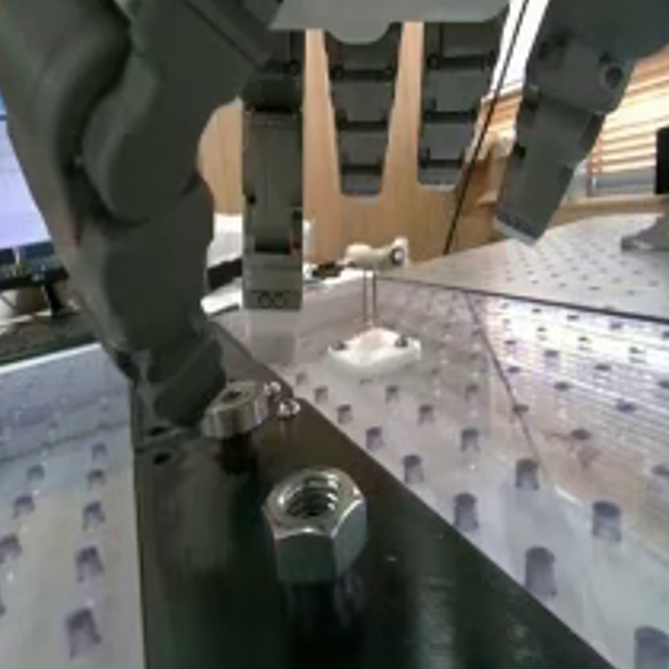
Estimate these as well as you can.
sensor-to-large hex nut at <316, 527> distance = 0.079 meters
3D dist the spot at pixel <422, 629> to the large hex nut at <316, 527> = 0.024 meters
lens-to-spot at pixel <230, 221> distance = 1.113 meters
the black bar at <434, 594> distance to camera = 0.087 meters
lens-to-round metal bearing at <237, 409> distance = 0.139 meters
